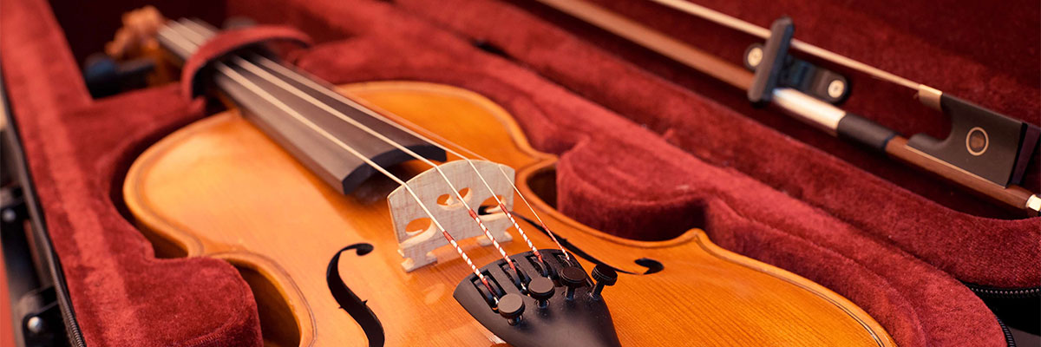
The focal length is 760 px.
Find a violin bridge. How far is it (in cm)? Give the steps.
Pixel: (449, 208)
Edges: (395, 236), (512, 179)
Apparent span = sqrt((512 - 395)**2 + (236 - 179)**2) = 130 px
Real span ~ 4.0 cm
Distance = focal length * real span / apparent span = 760 * 4.0 / 130 = 23.4 cm
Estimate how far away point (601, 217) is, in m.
0.287
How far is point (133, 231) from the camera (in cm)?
26.9
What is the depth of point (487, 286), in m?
0.207
